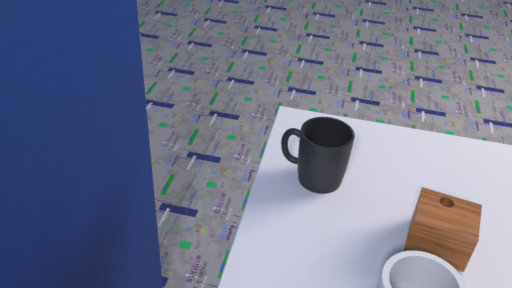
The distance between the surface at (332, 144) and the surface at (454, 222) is 206 mm.
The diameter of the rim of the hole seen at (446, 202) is 18 mm.
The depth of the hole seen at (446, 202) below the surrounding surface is 13 mm.
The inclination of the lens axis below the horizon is 38 degrees.
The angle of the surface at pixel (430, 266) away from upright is 0 degrees.
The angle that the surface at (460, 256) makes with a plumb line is 0 degrees.
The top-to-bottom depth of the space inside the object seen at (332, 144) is 80 mm.
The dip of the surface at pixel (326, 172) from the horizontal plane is 87 degrees.
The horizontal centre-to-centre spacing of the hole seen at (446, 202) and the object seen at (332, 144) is 175 mm.
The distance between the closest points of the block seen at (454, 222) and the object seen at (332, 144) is 103 mm.
